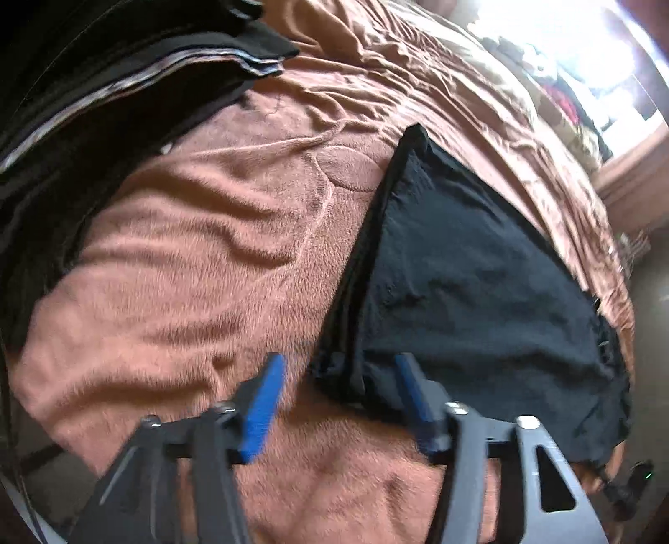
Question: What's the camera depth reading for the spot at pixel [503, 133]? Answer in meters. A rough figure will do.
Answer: Approximately 0.36 metres.

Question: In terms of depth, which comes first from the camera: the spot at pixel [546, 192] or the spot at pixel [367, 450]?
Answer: The spot at pixel [367, 450] is nearer.

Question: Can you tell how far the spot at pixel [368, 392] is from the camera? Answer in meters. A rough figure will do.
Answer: 0.12 metres.

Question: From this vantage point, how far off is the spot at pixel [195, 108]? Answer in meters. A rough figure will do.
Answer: Estimated at 0.13 metres.

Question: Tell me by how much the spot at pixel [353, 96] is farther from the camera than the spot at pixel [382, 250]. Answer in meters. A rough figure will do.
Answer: By about 0.08 metres.

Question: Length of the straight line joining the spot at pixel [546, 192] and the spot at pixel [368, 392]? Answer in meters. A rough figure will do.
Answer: Roughly 0.55 metres.

